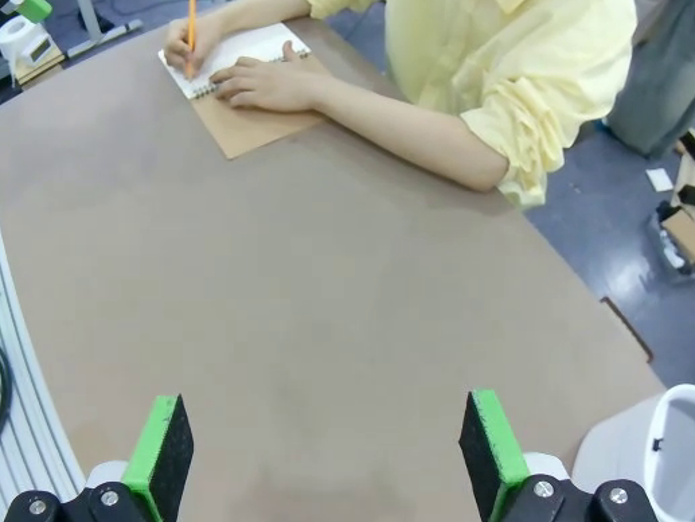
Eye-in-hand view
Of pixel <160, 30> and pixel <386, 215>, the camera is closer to pixel <386, 215>.
